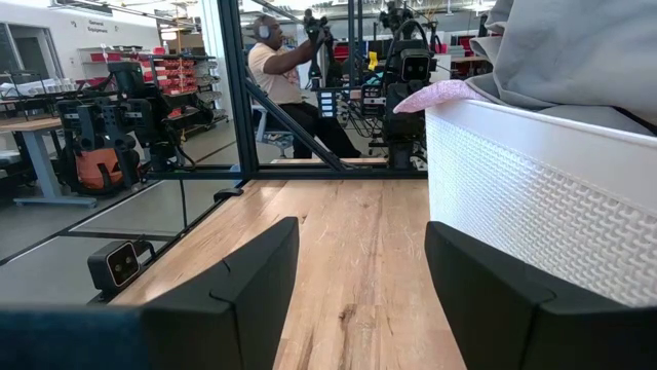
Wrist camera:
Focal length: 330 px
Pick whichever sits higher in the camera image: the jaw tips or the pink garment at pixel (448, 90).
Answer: The pink garment at pixel (448, 90).
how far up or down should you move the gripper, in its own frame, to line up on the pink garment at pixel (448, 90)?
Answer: Up 34 millimetres.
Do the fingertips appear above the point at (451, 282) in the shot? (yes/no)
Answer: Yes.
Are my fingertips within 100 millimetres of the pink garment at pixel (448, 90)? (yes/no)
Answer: No.
